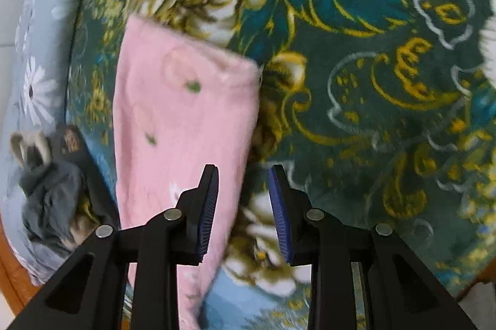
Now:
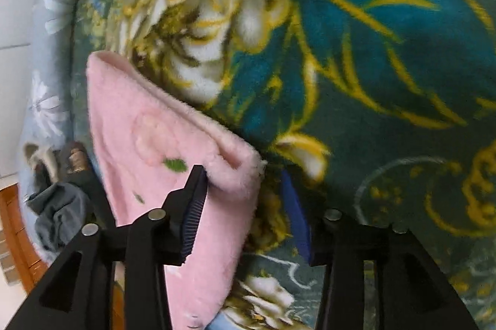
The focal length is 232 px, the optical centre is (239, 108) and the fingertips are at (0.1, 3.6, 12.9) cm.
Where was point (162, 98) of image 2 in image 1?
[188, 39]
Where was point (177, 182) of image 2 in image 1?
[195, 102]
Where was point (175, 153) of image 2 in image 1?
[195, 77]
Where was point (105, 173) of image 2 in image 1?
[116, 124]
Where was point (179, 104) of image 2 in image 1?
[202, 42]
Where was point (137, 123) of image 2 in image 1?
[168, 56]
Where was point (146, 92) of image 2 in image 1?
[177, 35]
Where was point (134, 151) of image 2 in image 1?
[160, 80]
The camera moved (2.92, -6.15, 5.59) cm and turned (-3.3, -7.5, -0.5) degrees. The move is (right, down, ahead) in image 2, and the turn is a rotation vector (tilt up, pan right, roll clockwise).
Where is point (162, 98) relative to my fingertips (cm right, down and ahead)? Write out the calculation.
In image 1: (188, 39)
Lens distortion: small
Corrected for the turn = (188, 39) rotated by (3.3, 7.5, 0.5) degrees = (219, 25)
Shift in y = 25 - 98 = -73 px
Pixels from centre = 25 - 108 = -83 px
Depth = (focal length * move down - pixels from centre * move ahead) / shift = (232 * (-6.15) - (-83) * 5.59) / (-73) = (-1426.8 - (-463.97)) / (-73) = -962.83 / (-73) = 13.2 cm
Right of the camera: about -4.6 cm
Down from the camera: about -0.6 cm
From the fingertips = (right, down, depth) - fingertips = (-4.6, -0.6, 13.2) - (0.1, 3.6, 12.9) = (-4.7, -4.2, 0.3) cm
Is that point where the fingertips would close? no
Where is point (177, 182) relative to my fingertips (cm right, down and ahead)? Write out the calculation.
In image 1: (195, 102)
Lens distortion: small
Corrected for the turn = (195, 102) rotated by (3.3, 7.5, 0.5) degrees = (226, 89)
Shift in y = 89 - 182 = -93 px
Pixels from centre = 89 - 108 = -19 px
Depth = (focal length * move down - pixels from centre * move ahead) / shift = (232 * (-6.15) - (-19) * 5.59) / (-93) = (-1426.8 - (-106.21)) / (-93) = -1320.59 / (-93) = 14.2 cm
Right of the camera: about -4.1 cm
Down from the camera: about 4.9 cm
From the fingertips = (right, down, depth) - fingertips = (-4.1, 4.9, 14.2) - (0.1, 3.6, 12.9) = (-4.2, 1.3, 1.3) cm
Is that point where the fingertips would close? maybe
